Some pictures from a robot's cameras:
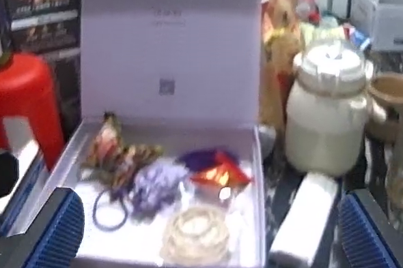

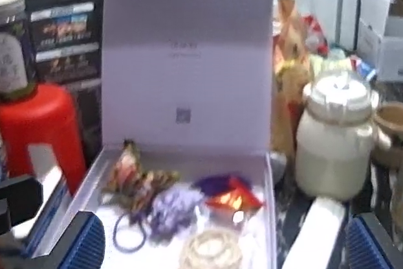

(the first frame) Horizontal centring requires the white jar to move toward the left.
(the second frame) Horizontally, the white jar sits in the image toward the right.
